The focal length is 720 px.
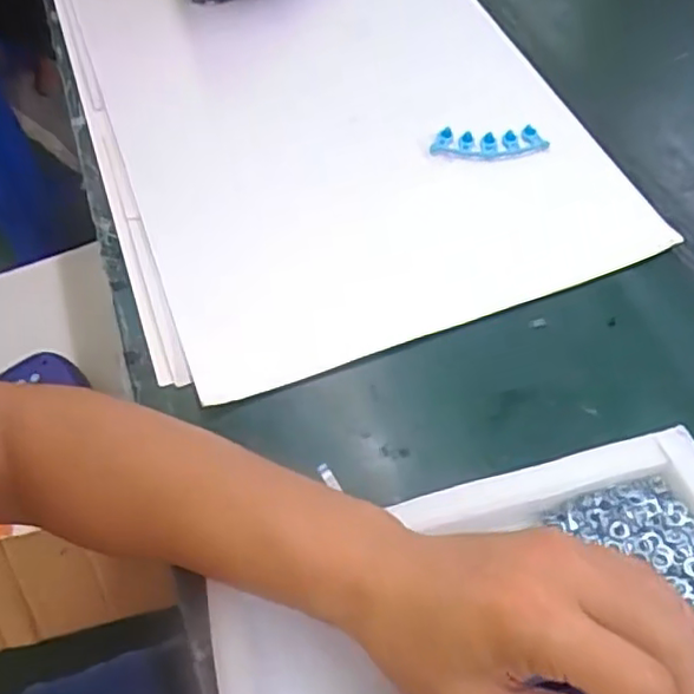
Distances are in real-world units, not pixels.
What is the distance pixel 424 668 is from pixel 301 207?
1064 mm

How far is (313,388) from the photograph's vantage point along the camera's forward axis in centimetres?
49.3

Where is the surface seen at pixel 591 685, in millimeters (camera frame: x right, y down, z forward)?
(89, 123, 261)

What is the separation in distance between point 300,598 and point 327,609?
16mm

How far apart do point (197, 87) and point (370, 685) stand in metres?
0.870

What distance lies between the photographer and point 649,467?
1.348 feet

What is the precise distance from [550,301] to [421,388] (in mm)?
114

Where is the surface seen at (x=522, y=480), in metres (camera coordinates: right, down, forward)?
(0.101, 0.077, 0.415)

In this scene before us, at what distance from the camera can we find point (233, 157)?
1.175 m

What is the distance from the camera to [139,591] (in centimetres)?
88.5

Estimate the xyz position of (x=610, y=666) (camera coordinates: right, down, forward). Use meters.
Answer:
(0.094, 0.114, 0.257)

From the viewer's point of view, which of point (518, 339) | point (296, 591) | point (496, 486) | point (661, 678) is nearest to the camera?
point (661, 678)

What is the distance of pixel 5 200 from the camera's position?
4.672 ft

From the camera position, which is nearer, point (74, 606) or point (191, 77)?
point (74, 606)

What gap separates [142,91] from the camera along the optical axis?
40.92 inches

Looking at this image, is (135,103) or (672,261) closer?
(672,261)

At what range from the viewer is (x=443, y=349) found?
1.598 ft

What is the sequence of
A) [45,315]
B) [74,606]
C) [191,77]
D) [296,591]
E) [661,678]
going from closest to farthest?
[661,678]
[296,591]
[74,606]
[191,77]
[45,315]

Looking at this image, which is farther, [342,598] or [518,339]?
[518,339]

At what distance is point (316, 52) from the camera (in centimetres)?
98.3

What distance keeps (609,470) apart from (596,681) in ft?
0.568

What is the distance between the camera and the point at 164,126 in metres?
1.130

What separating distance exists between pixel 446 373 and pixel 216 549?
0.198 m
